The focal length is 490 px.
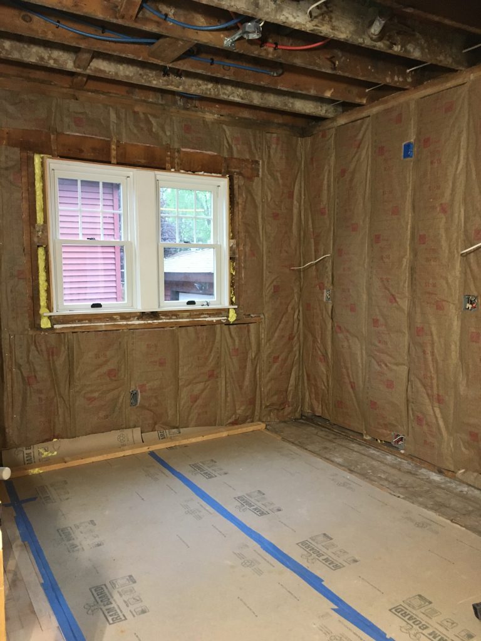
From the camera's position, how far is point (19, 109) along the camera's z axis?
11.9 ft

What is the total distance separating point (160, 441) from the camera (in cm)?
431

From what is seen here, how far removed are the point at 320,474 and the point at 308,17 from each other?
3.01 m

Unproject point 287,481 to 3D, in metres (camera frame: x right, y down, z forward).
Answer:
(0.35, 1.17, 3.55)

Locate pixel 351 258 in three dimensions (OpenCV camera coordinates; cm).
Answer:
(101, -56, 441)

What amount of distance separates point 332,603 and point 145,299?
277cm

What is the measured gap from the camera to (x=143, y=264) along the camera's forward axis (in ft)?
13.7

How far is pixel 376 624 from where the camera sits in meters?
2.09

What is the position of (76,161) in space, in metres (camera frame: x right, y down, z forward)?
(-1.30, -1.26, 3.84)

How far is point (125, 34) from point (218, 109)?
1.34 meters

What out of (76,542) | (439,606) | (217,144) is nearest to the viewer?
(439,606)

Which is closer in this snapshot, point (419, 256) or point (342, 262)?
point (419, 256)

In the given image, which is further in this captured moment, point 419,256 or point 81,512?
point 419,256

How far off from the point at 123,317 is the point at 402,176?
8.42 ft

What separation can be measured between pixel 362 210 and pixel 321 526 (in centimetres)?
265

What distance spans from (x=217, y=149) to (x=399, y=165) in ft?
5.32

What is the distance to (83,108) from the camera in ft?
12.7

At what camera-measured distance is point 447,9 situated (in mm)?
2646

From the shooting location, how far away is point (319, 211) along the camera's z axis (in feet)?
15.6

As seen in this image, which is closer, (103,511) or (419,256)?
(103,511)

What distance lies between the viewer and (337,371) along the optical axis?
15.2 feet

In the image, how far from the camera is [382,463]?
12.7ft

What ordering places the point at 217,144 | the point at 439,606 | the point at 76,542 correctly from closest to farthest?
the point at 439,606
the point at 76,542
the point at 217,144
